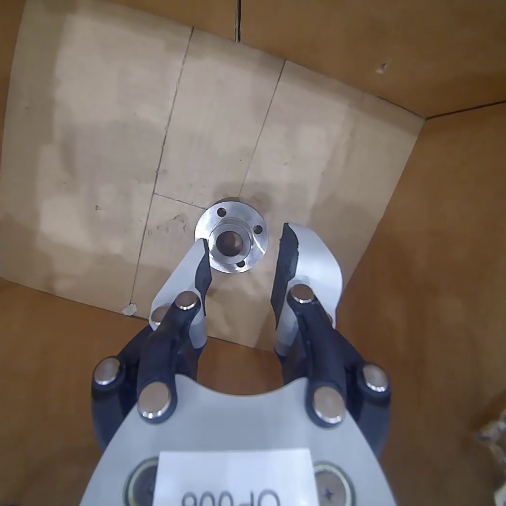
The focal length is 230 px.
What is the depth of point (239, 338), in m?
0.211
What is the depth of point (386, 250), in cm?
16.5
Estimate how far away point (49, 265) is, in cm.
18.5
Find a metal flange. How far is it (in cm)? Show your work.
Pixel: (231, 243)
Opposite edges: (215, 204), (251, 267)
Span in pixels = √((251 - 215)² + (267 - 204)²) = 73 px
Actual span ≈ 5.6 cm
Distance = focal length × actual span / span in pixels = 230 × 5.6 / 73 = 17.6 cm
